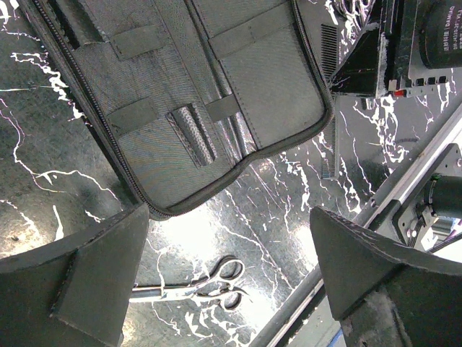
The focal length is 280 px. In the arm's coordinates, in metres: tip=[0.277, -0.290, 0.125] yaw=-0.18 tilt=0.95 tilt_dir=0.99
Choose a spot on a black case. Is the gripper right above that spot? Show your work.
Black case: pixel (191, 90)
Where the gripper would land: (173, 197)
Error right in the image ≈ 0.016 m
Error up in the image ≈ 0.092 m
Image right, in the arm's axes = (cos(yaw), sin(yaw)) = (cos(-0.18), sin(-0.18)) = (0.984, -0.179)
Image up, in the arm's axes = (-sin(yaw), cos(yaw)) = (0.179, 0.984)
Move = error right × image right + error up × image up = 0.016 × (0.984, -0.179) + 0.092 × (0.179, 0.984) = (0.032, 0.088) m
New position = tip + move = (0.277, -0.290) + (0.032, 0.088) = (0.309, -0.202) m
Length of the move = √(0.032² + 0.088²) = 0.094 m
Lined up (within 0.02 m)? 0.094 ≥ 0.02, so no
